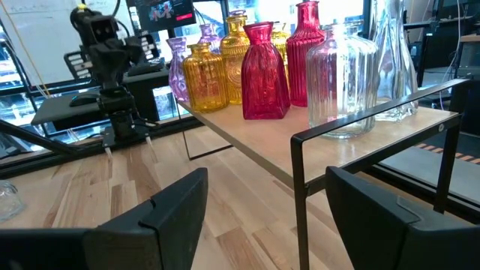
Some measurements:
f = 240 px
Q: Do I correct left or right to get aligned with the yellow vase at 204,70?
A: left
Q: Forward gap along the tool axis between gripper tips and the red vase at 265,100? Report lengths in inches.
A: 7.6 inches
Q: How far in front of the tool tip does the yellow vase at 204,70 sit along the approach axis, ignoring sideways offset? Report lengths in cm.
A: 25.9 centimeters
